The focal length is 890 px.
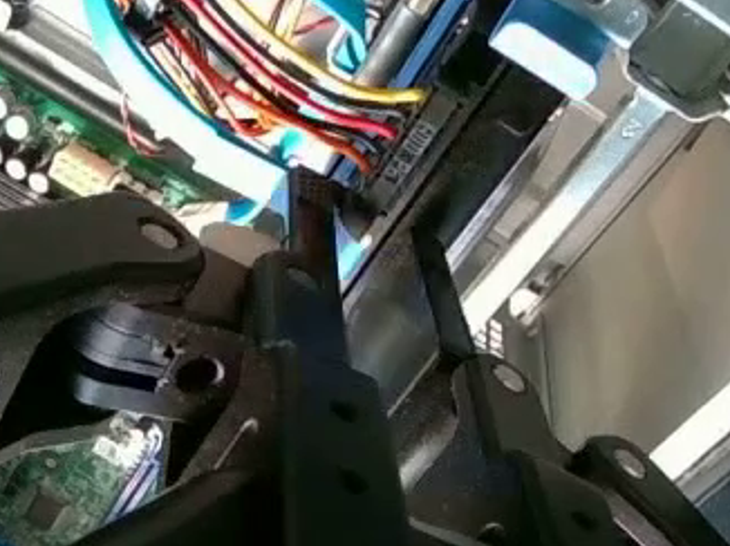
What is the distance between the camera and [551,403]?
278 millimetres

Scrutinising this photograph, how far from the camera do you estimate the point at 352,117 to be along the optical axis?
5.82 inches

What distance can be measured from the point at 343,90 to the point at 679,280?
0.134 m

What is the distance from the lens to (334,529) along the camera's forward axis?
75 millimetres

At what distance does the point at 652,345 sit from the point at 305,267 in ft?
0.471

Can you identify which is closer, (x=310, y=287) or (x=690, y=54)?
(x=310, y=287)

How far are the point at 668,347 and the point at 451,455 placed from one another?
13.0cm

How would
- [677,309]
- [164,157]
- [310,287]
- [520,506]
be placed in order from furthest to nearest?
1. [164,157]
2. [677,309]
3. [310,287]
4. [520,506]

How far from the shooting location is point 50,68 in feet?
1.014

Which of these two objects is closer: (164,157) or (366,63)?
(366,63)

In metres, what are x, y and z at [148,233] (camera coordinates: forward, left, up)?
(0.110, 0.027, 0.005)

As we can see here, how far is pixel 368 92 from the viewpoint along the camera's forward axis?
0.145 metres

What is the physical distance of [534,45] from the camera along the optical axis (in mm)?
133

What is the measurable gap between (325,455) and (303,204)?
0.062m

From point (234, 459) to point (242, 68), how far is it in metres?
0.074

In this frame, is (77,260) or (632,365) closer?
(77,260)

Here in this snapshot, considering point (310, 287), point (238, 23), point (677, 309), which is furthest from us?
point (677, 309)

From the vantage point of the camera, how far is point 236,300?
11.8 centimetres

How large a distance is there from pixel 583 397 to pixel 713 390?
9.6 centimetres

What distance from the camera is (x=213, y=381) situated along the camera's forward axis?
0.115 metres

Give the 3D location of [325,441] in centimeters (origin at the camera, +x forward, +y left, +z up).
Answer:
(8.6, 0.4, -1.7)

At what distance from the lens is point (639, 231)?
0.947 ft

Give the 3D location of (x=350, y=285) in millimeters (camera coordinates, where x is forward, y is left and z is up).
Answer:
(161, 3, -2)
